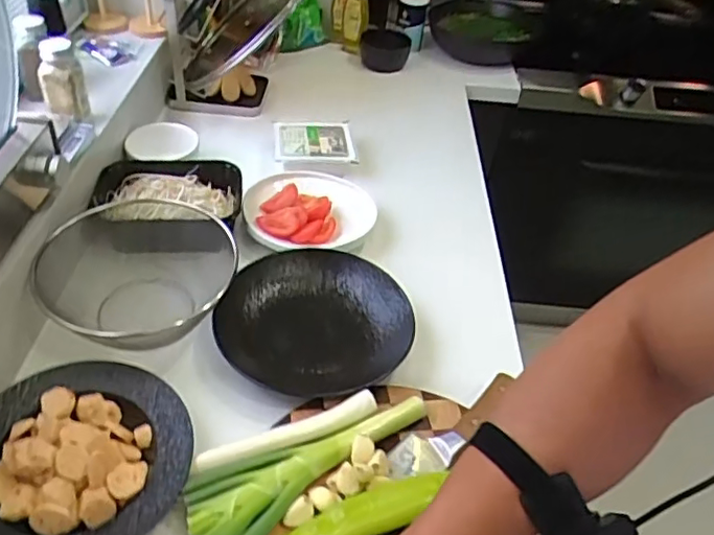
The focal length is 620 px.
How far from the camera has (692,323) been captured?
1.214 feet

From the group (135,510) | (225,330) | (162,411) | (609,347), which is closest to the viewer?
(609,347)

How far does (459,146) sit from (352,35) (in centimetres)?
34.9

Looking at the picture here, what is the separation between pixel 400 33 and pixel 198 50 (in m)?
0.487

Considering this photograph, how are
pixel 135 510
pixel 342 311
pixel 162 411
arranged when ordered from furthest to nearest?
pixel 342 311 → pixel 162 411 → pixel 135 510

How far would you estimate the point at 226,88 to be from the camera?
1.066 metres

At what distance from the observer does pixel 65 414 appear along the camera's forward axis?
61.2 centimetres

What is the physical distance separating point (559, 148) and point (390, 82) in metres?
0.421

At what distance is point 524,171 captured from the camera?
146.2cm

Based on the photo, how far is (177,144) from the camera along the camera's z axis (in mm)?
957

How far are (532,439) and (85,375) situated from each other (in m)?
0.461

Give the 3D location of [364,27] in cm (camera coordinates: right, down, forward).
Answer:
(1.5, -53.6, 138.3)

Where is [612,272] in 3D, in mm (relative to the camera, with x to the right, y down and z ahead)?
(678, 12, 1690)

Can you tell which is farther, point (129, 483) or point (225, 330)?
point (225, 330)

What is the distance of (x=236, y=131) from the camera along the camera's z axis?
1.045 m

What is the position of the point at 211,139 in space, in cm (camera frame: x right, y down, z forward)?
(-23.9, -21.1, 100.4)

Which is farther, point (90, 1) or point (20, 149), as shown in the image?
point (90, 1)

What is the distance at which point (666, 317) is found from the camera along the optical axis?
380mm

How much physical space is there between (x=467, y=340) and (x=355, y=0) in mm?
888

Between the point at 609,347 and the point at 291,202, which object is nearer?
the point at 609,347

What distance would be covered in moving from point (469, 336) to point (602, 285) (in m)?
0.389

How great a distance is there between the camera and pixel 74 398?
62.4 cm

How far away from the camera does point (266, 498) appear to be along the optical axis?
1.854 ft
